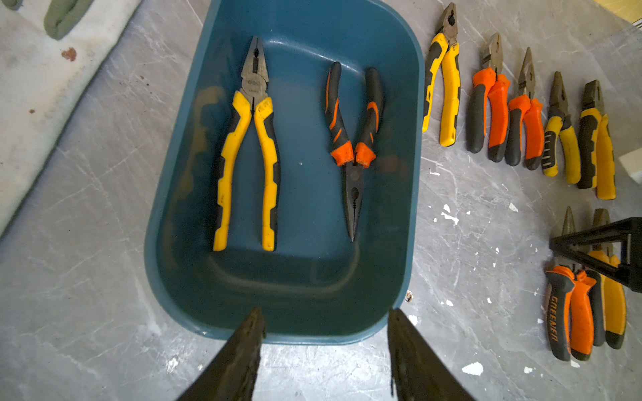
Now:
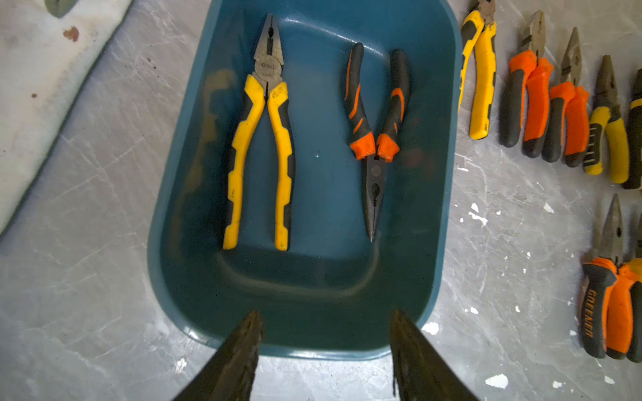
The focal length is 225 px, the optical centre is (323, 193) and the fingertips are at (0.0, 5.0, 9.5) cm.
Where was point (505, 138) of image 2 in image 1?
[471, 145]
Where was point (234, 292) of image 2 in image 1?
[225, 291]
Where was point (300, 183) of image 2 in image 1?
[285, 189]
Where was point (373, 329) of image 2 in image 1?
[353, 318]
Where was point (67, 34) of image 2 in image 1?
[65, 54]
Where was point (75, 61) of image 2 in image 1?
[73, 79]
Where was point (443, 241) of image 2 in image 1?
[413, 236]
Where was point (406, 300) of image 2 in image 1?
[382, 292]
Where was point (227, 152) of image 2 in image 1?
[216, 161]
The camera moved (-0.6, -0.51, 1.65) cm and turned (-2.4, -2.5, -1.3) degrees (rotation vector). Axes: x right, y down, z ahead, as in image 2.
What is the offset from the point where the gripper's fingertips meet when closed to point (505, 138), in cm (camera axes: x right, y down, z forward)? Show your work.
Match in image 1: (471, 145)
Lens distortion: small
Without the rotation = (471, 145) rotated by (2.4, 2.5, 1.3) degrees = (488, 137)
Shift in x = 488 - 505 = -17 px
Pixels from centre = 488 - 323 = 165 px
Depth = (focal length × move right - pixels from centre × move ahead) / shift = (225 × (-0.6) - 165 × 1.65) / (-17) = (-135 - 272.25) / (-17) = -407.25 / (-17) = 24.0 cm
Right of the camera ≈ 19.6 cm
Down from the camera ≈ -5.5 cm
Offset = (right, down, depth) - fingertips = (19.6, -5.5, 24.0) - (0.0, 5.0, 9.5) = (19.6, -10.5, 14.5) cm
Between the fingers? no
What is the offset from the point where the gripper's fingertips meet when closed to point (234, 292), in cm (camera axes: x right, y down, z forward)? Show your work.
Match in image 1: (225, 291)
Lens distortion: small
Without the rotation = (225, 291) rotated by (2.4, 2.5, 1.3) degrees = (236, 276)
Shift in y = 276 - 292 = -16 px
Pixels from centre = 276 - 193 = 83 px
Depth = (focal length × move down - pixels from centre × move ahead) / shift = (225 × (-0.51) - 83 × 1.65) / (-16) = (-114.75 - 136.95) / (-16) = -251.7 / (-16) = 15.7 cm
Right of the camera ≈ -6.2 cm
Down from the camera ≈ 6.5 cm
Offset = (right, down, depth) - fingertips = (-6.2, 6.5, 15.7) - (0.0, 5.0, 9.5) = (-6.2, 1.5, 6.2) cm
Between the fingers? no
